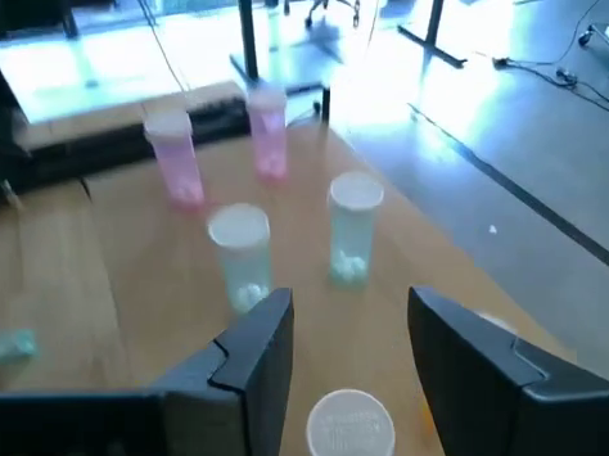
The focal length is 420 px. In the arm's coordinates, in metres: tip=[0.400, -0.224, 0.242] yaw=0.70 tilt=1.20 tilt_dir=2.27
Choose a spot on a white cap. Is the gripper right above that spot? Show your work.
White cap: pixel (351, 424)
Spot straight below the gripper: (341, 448)
Gap right in the image ≈ -0.001 m
Gap up in the image ≈ -0.015 m (measured in the arm's xy plane; from this camera angle, the point appears above the landing spot)
Image right, in the arm's axes = (cos(yaw), sin(yaw)) = (cos(0.70), sin(0.70)) = (0.765, 0.644)
Image up, in the arm's axes = (-sin(yaw), cos(yaw)) = (-0.644, 0.765)
Move = gap right × image right + gap up × image up = -0.001 × (0.765, 0.644) + (-0.015) × (-0.644, 0.765) = (0.009, -0.012) m
New position = tip + move = (0.400, -0.224) + (0.009, -0.012) = (0.409, -0.236) m
Length of the move = √(0.009² + (-0.012)²) = 0.015 m
Lined up (within 0.02 m)? 0.015 < 0.02, so yes
